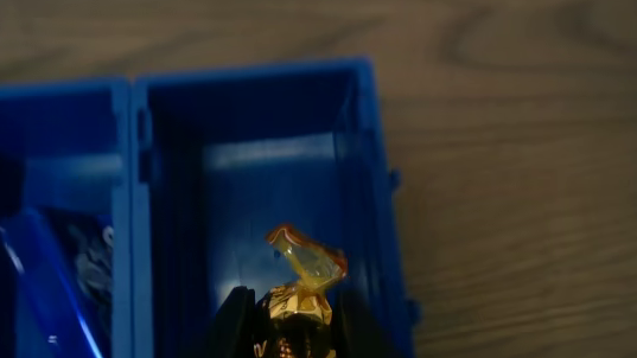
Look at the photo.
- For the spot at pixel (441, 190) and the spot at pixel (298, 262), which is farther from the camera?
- the spot at pixel (441, 190)
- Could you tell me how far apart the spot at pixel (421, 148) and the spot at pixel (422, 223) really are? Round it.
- 5 cm
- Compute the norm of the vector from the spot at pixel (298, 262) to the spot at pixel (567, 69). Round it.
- 27 cm
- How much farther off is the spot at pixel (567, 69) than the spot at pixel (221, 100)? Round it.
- 9 cm
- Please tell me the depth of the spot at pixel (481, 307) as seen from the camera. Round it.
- 23 cm
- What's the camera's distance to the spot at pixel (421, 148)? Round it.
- 25 cm
